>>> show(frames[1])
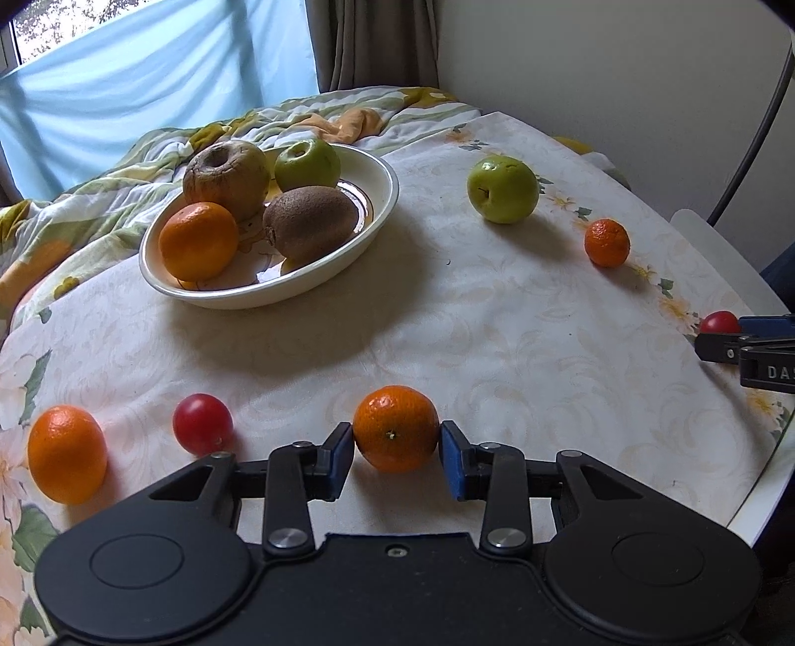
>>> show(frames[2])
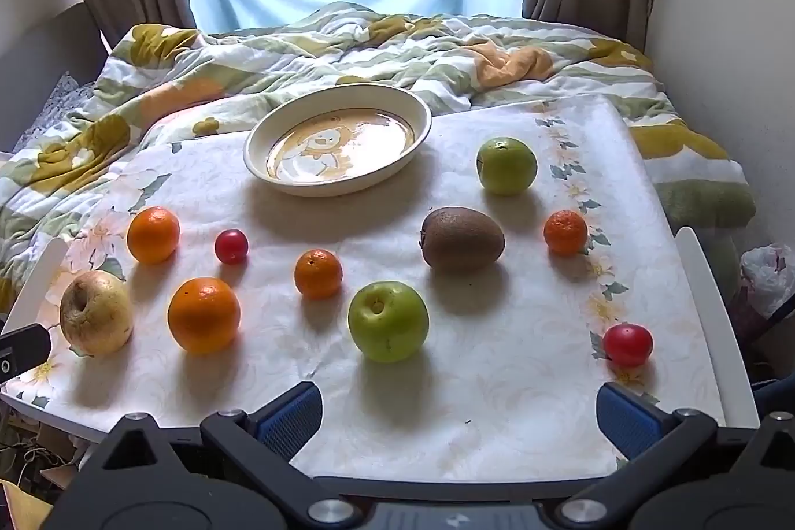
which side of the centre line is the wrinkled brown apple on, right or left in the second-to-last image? left
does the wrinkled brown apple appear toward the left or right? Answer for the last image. left
